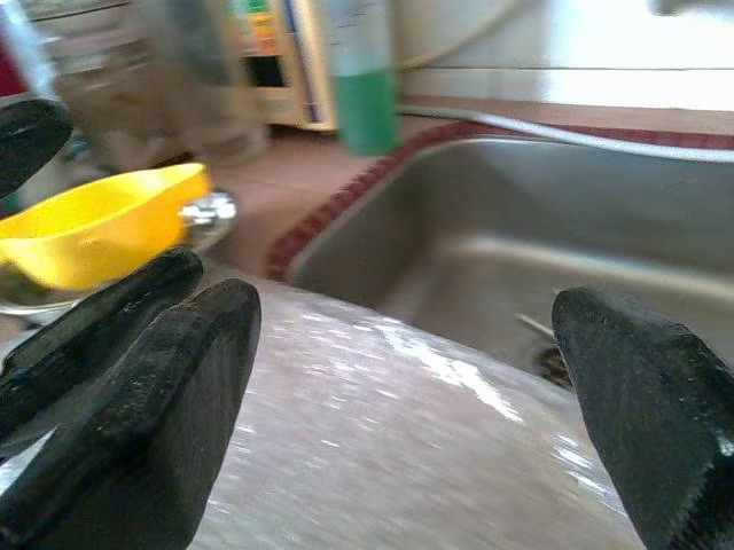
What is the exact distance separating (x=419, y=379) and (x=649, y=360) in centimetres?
14.0

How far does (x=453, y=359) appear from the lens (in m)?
0.208

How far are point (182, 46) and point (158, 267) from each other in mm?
415

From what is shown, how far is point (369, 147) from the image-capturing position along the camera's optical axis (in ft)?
1.498

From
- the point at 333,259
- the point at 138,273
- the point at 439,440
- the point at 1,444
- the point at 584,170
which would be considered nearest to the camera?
the point at 1,444

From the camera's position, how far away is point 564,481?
16.0cm

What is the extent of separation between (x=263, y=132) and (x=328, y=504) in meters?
0.422

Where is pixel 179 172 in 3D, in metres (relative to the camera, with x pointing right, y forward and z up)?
(-0.129, 0.319, 0.067)

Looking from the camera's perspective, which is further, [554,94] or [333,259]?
[554,94]

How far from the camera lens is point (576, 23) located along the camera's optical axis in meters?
0.454

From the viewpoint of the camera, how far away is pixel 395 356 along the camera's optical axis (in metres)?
0.216

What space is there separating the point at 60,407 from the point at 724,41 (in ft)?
1.775

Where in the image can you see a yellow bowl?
(91, 224)

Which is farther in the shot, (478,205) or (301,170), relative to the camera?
(478,205)

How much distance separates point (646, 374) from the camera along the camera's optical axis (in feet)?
0.227

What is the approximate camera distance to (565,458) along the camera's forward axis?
0.544ft

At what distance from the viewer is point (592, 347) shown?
0.284 feet

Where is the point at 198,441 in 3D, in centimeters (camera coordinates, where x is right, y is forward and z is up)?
(-2.5, 6.9, -2.6)
